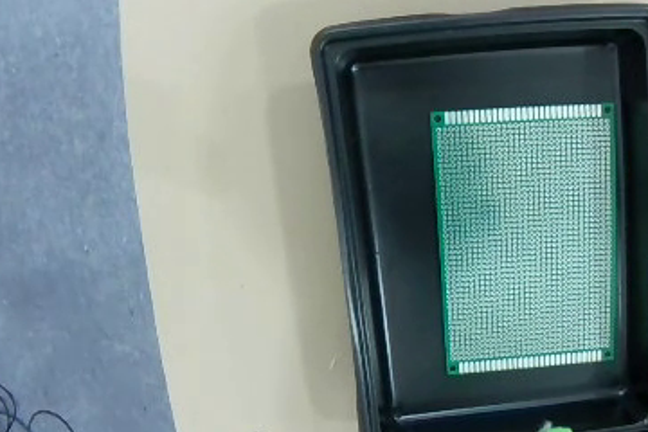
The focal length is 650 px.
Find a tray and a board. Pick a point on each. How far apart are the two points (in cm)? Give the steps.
Tray: at (398, 254), depth ≈ 28.2 cm
Board: at (528, 238), depth ≈ 28.1 cm
Offset in the image plane ≈ 5.7 cm
Depth offset = 28.2 − 28.1 = 0.1 cm
Total distance = √(offset in the image plane² + depth offset²) = √(5.7² + 0.1²) = 5.7 cm
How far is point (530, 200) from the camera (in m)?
0.277
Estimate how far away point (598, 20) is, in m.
0.229
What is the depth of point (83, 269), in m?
1.178
